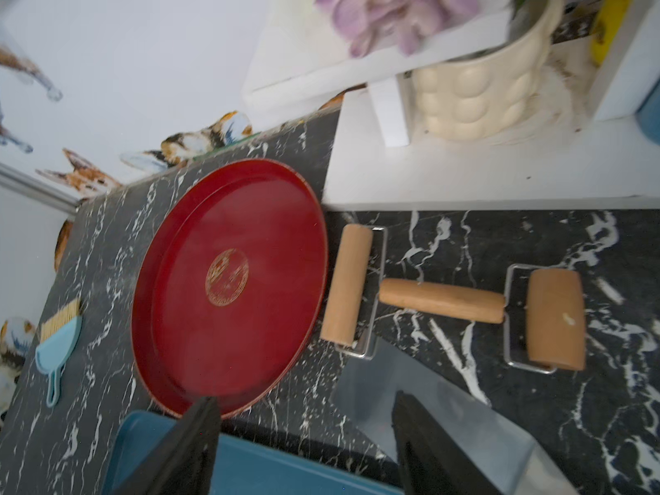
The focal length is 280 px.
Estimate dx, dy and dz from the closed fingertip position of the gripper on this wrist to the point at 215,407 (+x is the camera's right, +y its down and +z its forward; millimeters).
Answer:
(-31, -2, -5)

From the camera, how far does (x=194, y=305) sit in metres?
0.363

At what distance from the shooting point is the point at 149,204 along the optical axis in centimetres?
48.6

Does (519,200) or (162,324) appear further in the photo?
(162,324)

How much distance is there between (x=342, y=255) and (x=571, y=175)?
0.618 ft

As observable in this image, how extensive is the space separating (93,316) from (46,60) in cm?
36.3

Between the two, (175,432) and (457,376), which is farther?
(457,376)

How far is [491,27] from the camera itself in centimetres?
13.4

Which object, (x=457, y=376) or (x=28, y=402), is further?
(x=28, y=402)

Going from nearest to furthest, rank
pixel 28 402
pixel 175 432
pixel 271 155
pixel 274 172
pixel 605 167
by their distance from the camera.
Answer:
pixel 175 432 → pixel 605 167 → pixel 274 172 → pixel 271 155 → pixel 28 402

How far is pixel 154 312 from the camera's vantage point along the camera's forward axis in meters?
0.381

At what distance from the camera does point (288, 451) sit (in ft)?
0.828

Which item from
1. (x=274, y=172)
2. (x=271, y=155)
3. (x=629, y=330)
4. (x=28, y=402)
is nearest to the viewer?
(x=629, y=330)

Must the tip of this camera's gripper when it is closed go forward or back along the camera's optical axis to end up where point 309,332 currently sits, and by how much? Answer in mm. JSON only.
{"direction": "forward", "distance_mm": 162}

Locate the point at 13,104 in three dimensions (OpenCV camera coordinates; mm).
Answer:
(-502, -212, 397)

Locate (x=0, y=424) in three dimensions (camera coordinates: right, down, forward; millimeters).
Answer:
(-658, 329, 490)

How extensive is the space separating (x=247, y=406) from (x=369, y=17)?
0.288 meters

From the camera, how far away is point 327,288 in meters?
0.291

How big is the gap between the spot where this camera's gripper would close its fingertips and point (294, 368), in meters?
0.196

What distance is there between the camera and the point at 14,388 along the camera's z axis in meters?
0.515

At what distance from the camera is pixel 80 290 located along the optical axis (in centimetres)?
48.6

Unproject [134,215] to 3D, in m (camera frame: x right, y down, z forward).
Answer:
(-0.372, -0.056, 0.495)

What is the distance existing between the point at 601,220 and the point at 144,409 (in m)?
0.504

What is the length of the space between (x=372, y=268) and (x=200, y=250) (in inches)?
10.18

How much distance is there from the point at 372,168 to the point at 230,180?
0.722 ft

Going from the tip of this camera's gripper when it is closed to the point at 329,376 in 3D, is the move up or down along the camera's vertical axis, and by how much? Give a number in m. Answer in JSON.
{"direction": "down", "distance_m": 0.063}

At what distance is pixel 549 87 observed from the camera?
10.25 inches
